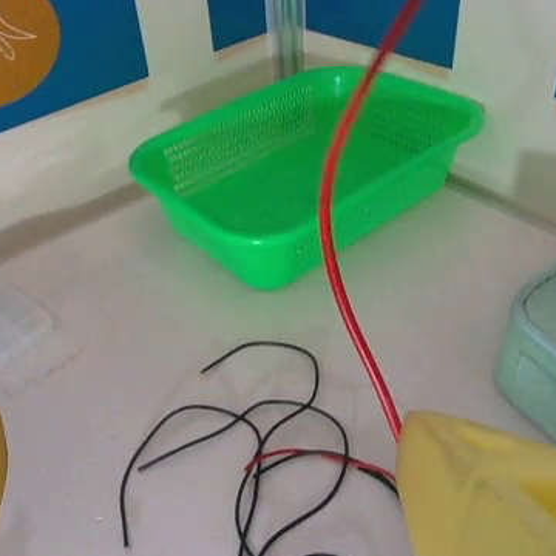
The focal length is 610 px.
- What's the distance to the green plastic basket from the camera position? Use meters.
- 0.802 meters
